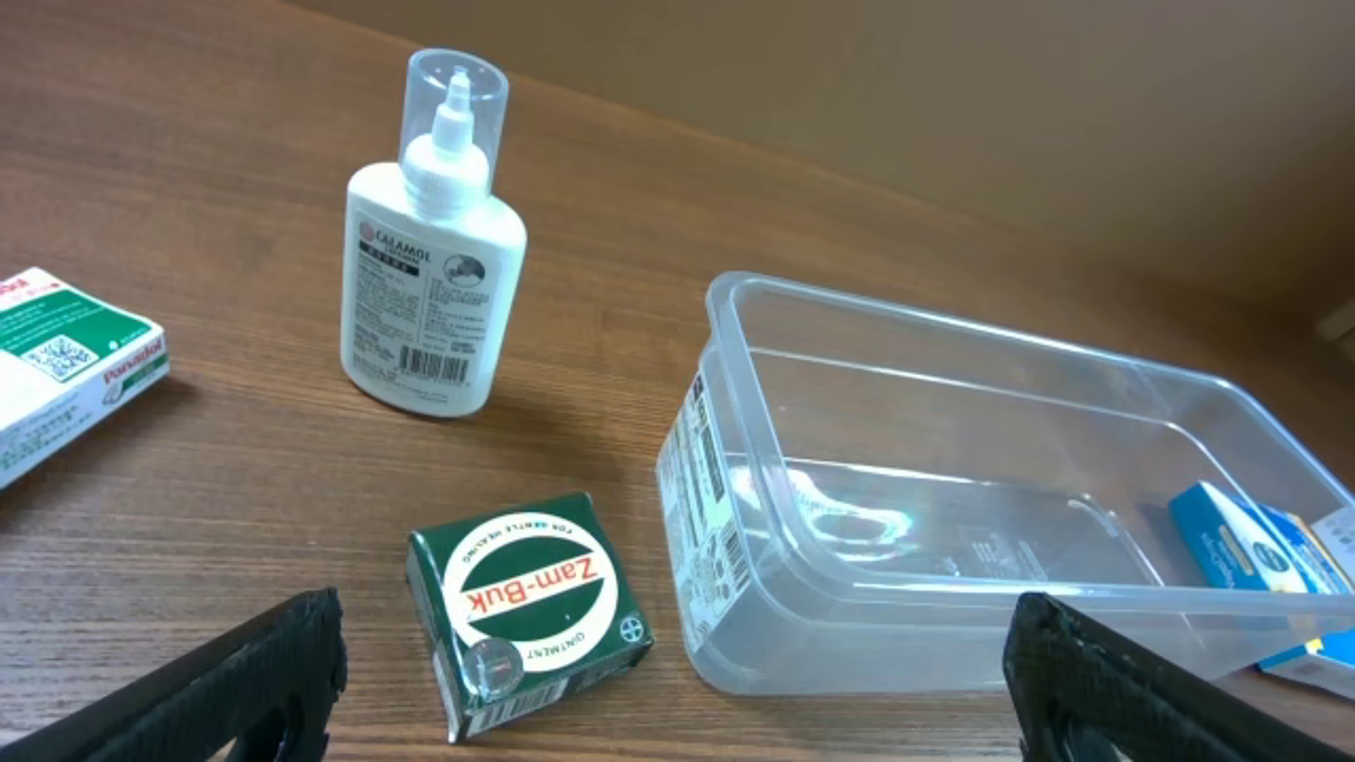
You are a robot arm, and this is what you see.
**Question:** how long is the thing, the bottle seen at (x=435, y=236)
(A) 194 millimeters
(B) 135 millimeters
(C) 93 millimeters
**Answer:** (B) 135 millimeters

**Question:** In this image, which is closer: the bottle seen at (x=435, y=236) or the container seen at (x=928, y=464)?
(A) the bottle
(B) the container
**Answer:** (A) the bottle

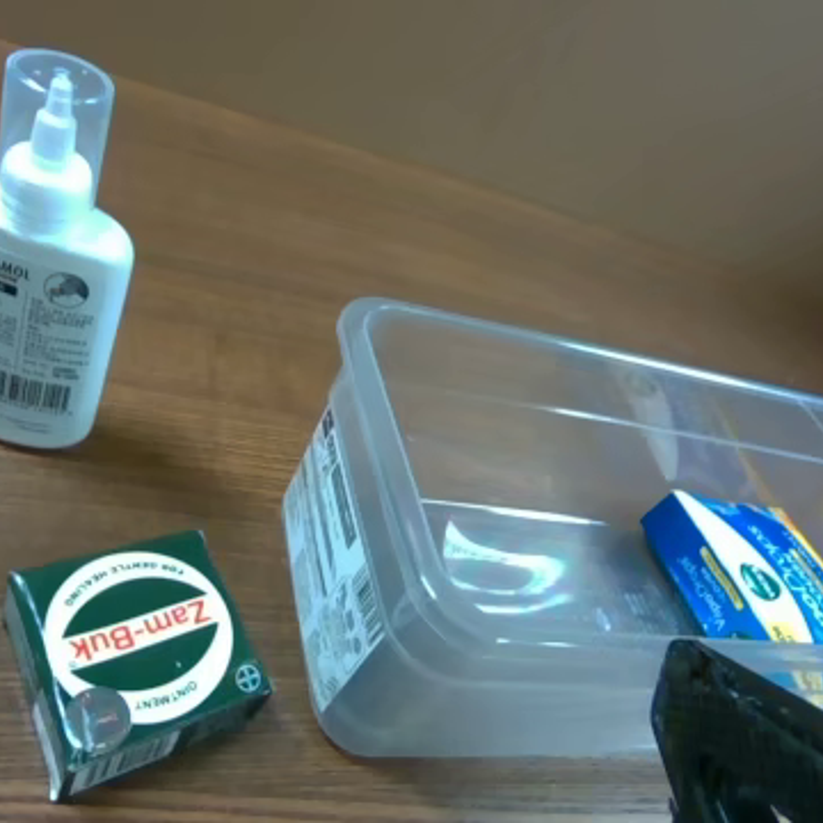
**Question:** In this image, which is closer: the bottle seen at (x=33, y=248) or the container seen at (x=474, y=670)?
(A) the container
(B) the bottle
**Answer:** (A) the container

